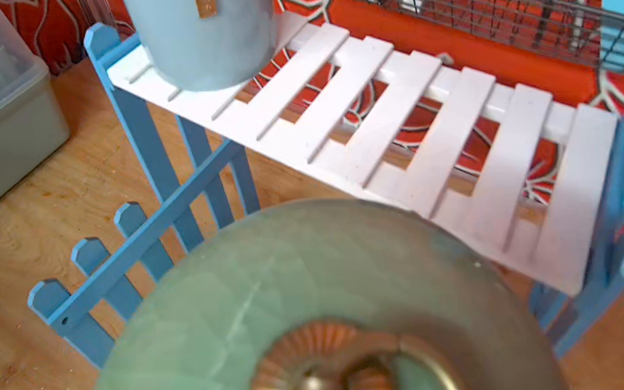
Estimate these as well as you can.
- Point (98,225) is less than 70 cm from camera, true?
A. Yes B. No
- A.
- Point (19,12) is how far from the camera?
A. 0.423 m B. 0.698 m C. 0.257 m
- B.
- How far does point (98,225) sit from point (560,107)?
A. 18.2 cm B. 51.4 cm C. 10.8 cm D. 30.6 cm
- B.
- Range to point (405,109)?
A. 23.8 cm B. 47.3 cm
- A.
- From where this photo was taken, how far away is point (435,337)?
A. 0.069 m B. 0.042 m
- A.
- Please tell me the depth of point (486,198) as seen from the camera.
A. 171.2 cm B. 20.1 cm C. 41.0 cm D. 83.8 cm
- B.
